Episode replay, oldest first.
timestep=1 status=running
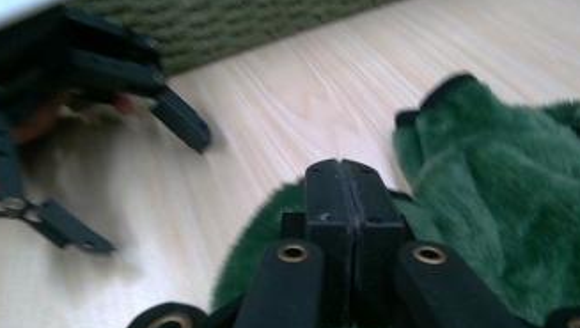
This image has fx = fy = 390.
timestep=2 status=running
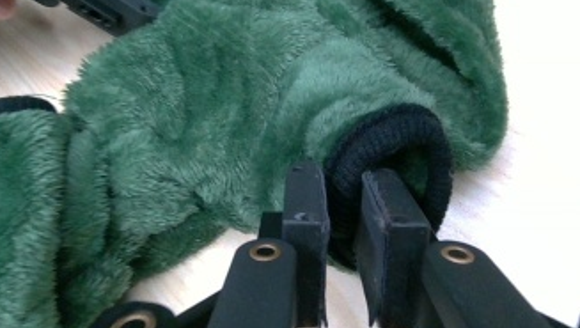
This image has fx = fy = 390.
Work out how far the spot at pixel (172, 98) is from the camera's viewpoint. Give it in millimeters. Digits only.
133
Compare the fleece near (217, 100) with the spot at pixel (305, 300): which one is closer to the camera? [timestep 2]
spot at pixel (305, 300)
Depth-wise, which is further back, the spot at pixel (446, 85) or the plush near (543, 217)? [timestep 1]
spot at pixel (446, 85)
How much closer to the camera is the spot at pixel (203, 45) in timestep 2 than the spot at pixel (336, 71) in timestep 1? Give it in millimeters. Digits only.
149
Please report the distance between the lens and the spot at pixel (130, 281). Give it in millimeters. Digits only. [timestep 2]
138
